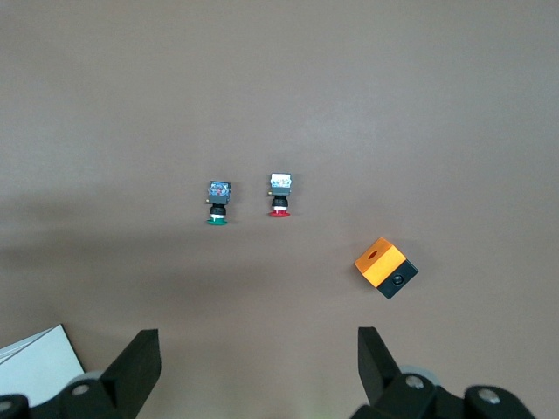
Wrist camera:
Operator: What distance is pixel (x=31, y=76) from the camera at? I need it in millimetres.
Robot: about 612 millimetres
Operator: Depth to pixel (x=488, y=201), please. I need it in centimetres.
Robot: about 62.9 centimetres
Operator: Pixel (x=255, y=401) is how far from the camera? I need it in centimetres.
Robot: about 68.6 centimetres
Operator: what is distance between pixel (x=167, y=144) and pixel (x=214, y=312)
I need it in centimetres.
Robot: about 33.4 centimetres
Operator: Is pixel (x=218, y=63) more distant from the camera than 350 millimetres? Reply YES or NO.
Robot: YES
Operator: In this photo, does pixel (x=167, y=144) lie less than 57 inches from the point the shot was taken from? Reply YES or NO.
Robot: YES
